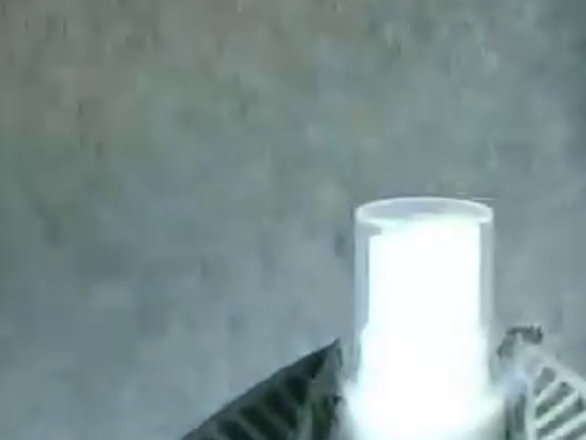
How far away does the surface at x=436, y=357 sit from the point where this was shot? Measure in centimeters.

The surface at x=436, y=357 sits about 11.9 cm away.

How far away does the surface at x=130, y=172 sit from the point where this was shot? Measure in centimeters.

The surface at x=130, y=172 sits about 31.1 cm away.

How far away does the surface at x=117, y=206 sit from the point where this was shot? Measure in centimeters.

The surface at x=117, y=206 sits about 31.2 cm away.

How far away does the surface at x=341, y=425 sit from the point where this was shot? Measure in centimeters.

The surface at x=341, y=425 sits about 12.4 cm away.

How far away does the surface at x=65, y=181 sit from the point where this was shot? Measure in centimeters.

The surface at x=65, y=181 sits about 31.9 cm away.

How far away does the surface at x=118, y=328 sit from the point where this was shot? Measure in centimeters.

The surface at x=118, y=328 sits about 30.9 cm away.

